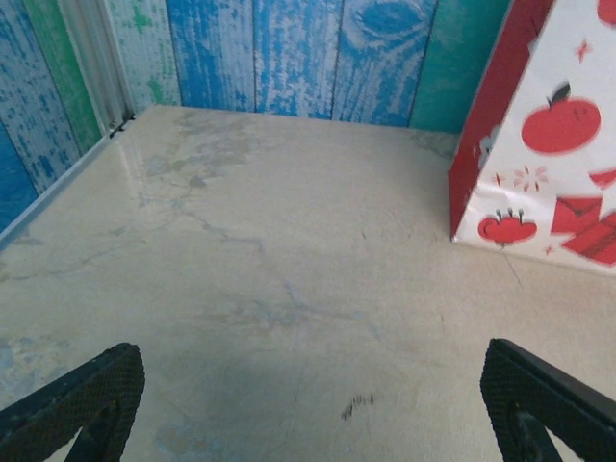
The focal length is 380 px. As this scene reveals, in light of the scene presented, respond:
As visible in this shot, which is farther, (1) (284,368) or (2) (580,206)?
(2) (580,206)

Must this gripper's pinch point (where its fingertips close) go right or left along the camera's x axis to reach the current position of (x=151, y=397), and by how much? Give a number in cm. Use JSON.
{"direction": "left", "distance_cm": 8.5}

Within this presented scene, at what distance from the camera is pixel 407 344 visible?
231mm

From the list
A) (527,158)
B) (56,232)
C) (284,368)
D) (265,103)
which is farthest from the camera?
(265,103)

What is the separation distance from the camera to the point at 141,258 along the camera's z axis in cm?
27.0

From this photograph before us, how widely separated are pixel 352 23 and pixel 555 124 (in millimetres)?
258

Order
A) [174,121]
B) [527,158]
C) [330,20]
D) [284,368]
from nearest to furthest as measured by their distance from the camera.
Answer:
[284,368]
[527,158]
[330,20]
[174,121]

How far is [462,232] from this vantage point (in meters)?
0.292

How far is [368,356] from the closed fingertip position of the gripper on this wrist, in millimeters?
138

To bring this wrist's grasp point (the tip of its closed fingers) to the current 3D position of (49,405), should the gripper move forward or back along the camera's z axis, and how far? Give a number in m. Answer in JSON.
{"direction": "back", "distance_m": 0.032}

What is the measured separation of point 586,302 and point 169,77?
476 millimetres

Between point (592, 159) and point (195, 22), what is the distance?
39.8cm

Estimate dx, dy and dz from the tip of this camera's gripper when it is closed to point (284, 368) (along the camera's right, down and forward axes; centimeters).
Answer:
(-1.5, 4.5, 11.9)

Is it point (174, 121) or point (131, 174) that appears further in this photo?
point (174, 121)

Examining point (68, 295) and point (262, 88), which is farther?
point (262, 88)

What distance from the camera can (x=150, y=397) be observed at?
19.8 cm

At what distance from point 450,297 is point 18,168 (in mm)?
400

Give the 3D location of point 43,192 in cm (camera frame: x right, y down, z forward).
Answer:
(-27.6, -4.0, 38.6)

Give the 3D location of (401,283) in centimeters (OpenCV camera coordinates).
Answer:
(6.5, 3.7, 26.6)

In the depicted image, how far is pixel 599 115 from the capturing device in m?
0.210

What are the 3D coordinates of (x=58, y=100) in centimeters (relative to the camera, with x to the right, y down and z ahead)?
(-26.6, -13.9, 39.3)

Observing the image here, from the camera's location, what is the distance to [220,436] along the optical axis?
0.610 ft

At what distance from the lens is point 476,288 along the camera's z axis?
0.267 m

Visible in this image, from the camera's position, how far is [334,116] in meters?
0.466

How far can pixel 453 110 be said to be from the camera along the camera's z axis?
1.457ft

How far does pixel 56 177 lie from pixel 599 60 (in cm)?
47.5

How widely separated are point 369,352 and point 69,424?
7.06 inches
